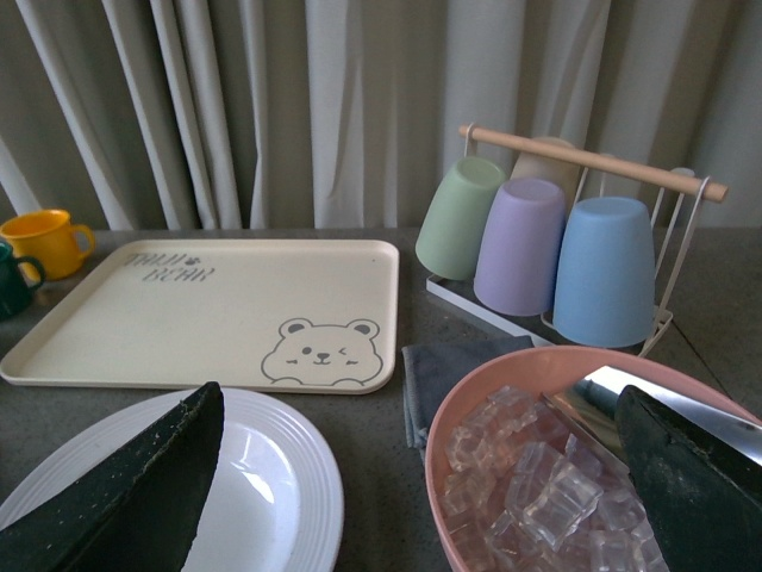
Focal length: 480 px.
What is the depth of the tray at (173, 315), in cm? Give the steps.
True span ≈ 38.2 cm
Edges: (45, 316), (395, 316)
Apparent span = 395 − 45 = 350 px
Depth = focal length × true span / apparent span = 480 × 38.2 / 350 = 52.4 cm
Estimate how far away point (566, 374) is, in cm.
31.3
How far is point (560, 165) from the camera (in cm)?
45.3
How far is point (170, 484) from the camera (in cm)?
7.8
